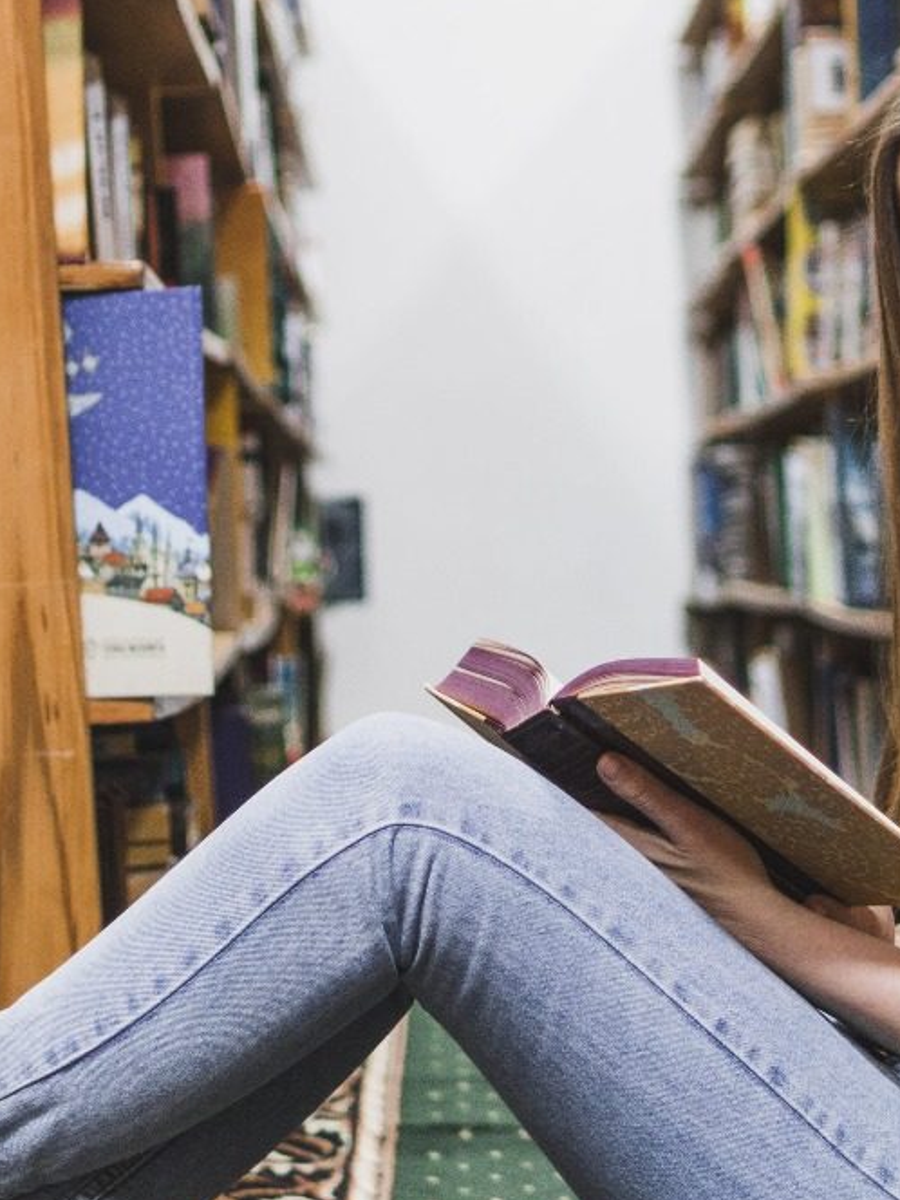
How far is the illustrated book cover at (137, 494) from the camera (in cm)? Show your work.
Opposite edges: (132, 289), (145, 698)
Physical size ≈ 33.8 cm
Apparent size = √((145 - 132)² + (698 - 289)²) = 409 px
Focal length ≈ 1860 px
Distance = focal length × physical size / apparent size = 1860 × 33.8 / 409 = 153.7 cm
